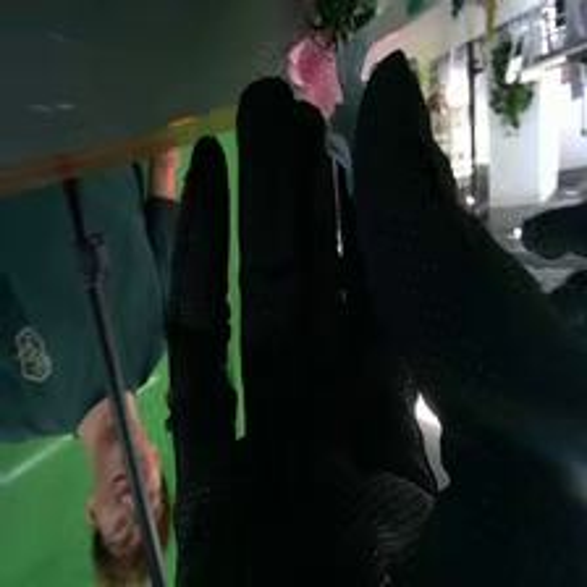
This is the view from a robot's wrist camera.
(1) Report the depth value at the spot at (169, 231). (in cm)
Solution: 80.2 cm.
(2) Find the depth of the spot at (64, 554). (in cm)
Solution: 109.4 cm.
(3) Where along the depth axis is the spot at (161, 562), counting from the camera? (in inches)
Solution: 17.5 in.
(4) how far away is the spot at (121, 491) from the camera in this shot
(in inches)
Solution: 28.8 in.
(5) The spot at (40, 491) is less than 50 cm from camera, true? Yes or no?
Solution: No.
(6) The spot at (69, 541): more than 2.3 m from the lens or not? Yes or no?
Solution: No.
